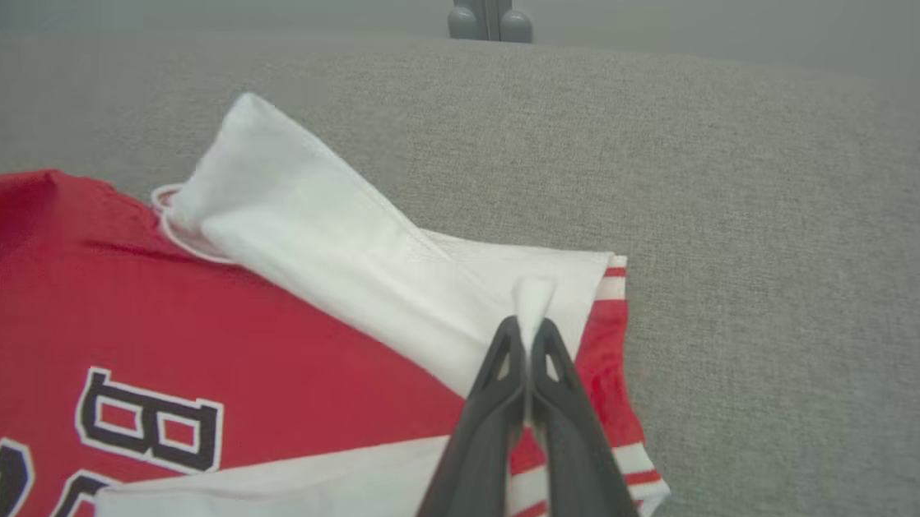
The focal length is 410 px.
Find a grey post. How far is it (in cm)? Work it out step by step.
Pixel: (489, 20)
Opposite edges: (448, 21), (530, 21)
Size in the image = 530 - 448 = 82 px
True size ≈ 10.6 cm
Distance = focal length * true size / size in the image = 410 * 10.6 / 82 = 53.0 cm
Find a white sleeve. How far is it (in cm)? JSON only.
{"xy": [314, 237], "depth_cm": 13.8}
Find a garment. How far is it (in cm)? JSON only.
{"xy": [231, 329], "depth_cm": 15.6}
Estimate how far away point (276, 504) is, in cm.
12.5
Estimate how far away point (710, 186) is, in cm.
19.1
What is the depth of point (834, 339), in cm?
15.5
